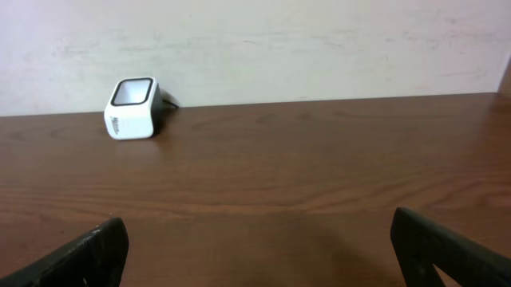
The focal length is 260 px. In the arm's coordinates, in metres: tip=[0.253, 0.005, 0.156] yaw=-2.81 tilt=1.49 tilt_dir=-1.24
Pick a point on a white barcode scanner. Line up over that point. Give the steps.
White barcode scanner: at (133, 110)
Spot straight below the gripper: below the image
Error right in the image ≈ -0.225 m
Error up in the image ≈ 0.375 m
Image right, in the arm's axes = (cos(yaw), sin(yaw)) = (cos(-2.81), sin(-2.81)) = (-0.946, -0.326)
Image up, in the arm's axes = (-sin(yaw), cos(yaw)) = (0.326, -0.946)
Move = error right × image right + error up × image up = -0.225 × (-0.946, -0.326) + 0.375 × (0.326, -0.946) = (0.335, -0.281) m
Target = tip + move = (0.253, 0.005) + (0.335, -0.281) = (0.588, -0.276) m
Distance to move = √(0.335² + (-0.281)²) = 0.437 m
Lined up to begin with (within 0.02 m)? 0.437 ≥ 0.02, so no
